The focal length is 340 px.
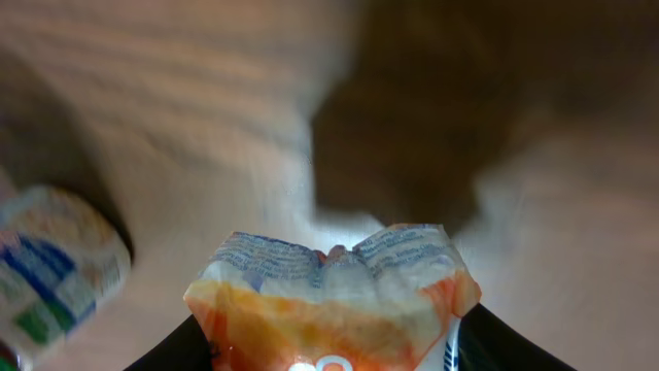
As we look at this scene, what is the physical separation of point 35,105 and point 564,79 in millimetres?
189

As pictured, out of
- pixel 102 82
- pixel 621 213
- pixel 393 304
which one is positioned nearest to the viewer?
pixel 393 304

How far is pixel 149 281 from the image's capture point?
0.182 meters

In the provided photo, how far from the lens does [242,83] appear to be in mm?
106

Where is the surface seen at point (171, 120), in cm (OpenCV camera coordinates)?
(-5.7, -2.3, 12.2)

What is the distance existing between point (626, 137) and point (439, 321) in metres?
0.068

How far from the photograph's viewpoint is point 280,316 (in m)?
0.063

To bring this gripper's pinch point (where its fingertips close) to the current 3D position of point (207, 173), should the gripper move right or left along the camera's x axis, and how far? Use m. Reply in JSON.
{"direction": "left", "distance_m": 0.046}

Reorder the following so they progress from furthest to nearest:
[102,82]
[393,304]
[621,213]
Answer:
[102,82], [621,213], [393,304]

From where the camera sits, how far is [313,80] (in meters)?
0.099

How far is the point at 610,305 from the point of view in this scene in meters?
0.108

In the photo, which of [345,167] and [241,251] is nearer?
[241,251]

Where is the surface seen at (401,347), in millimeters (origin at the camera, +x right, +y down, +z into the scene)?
(14, 32, 64)

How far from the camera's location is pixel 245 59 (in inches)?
4.01

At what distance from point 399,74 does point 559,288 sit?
0.089 metres

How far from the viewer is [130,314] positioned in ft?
0.686

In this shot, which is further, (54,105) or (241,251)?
(54,105)

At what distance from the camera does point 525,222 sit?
10.2cm

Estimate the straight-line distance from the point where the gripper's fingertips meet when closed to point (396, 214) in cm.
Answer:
4.0

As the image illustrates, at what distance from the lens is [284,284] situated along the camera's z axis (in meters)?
0.068

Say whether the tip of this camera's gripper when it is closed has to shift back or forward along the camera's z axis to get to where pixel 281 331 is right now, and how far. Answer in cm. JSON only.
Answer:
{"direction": "back", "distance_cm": 3.2}

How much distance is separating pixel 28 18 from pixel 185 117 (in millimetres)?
65

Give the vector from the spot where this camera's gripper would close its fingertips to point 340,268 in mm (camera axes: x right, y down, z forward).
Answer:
(3, -16, -21)

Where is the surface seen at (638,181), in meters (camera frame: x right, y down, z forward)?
(0.082, -0.001, 0.087)

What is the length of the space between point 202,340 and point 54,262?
0.354ft

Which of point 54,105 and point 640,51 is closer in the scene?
point 640,51

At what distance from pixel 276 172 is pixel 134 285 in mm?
131
